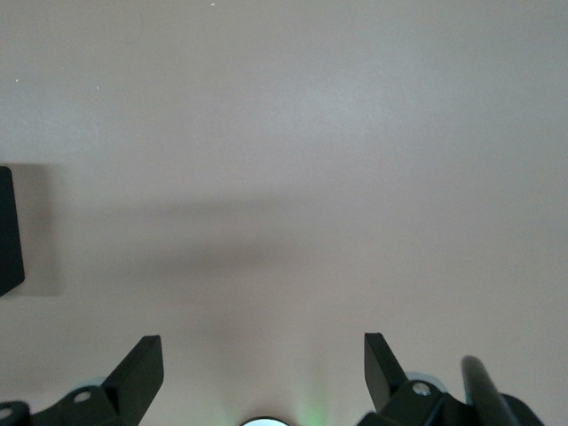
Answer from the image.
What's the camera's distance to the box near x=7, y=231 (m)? 0.60m.
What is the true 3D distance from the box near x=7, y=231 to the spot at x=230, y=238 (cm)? 39cm.
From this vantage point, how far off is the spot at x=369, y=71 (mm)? 574mm.
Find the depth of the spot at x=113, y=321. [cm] 67cm.
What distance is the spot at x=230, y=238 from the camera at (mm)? 633mm.
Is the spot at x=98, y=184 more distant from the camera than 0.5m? Yes.
